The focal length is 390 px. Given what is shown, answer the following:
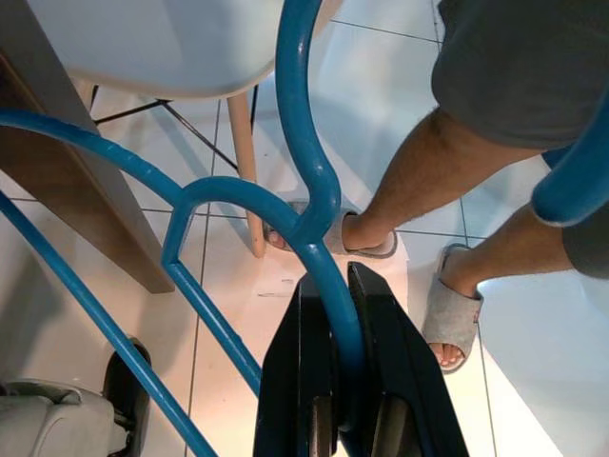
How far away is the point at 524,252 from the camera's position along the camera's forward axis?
1.775ft

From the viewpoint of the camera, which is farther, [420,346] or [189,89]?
[189,89]

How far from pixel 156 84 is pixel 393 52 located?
75.4cm

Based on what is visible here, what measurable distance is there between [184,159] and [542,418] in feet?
2.815

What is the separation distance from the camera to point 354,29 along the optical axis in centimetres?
95.7

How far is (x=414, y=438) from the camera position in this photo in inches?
2.41

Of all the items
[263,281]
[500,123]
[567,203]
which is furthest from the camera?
[263,281]

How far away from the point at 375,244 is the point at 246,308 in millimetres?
262

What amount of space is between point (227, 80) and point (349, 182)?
19.88 inches

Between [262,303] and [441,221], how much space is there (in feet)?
1.382

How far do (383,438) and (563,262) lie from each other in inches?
21.02

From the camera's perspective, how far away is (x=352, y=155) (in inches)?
33.62

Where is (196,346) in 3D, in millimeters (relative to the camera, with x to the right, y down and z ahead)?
(-178, 212, 662)

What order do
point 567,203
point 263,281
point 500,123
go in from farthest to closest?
point 263,281
point 500,123
point 567,203

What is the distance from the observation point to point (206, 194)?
9.4 cm

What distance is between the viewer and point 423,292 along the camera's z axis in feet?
2.542

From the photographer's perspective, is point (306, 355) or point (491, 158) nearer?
point (306, 355)

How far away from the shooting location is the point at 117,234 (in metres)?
0.378

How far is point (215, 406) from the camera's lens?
638mm

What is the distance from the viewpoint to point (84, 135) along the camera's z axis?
12.8 centimetres

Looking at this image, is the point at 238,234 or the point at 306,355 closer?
the point at 306,355

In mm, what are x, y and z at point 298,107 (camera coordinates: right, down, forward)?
(0, -19, 65)

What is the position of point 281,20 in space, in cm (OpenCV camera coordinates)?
(-0.3, -3.3, 6.4)
